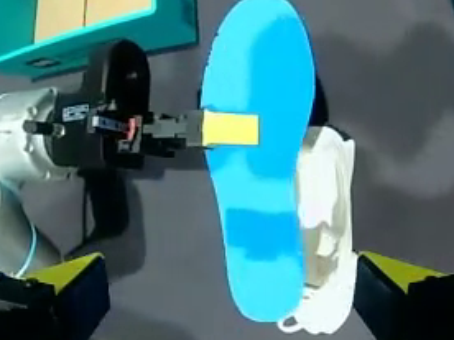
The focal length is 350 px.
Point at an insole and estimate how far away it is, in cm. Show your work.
Pixel: (262, 64)
Opposite edges: (206, 155), (296, 160)
Size in pixels = √((296 − 206)² + (160 − 155)²) = 90 px
True size ≈ 6.8 cm
Depth = focal length × true size / size in pixels = 350 × 6.8 / 90 = 26.4 cm
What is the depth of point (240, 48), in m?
0.27
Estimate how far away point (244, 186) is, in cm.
25.6
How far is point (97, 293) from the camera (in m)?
0.10
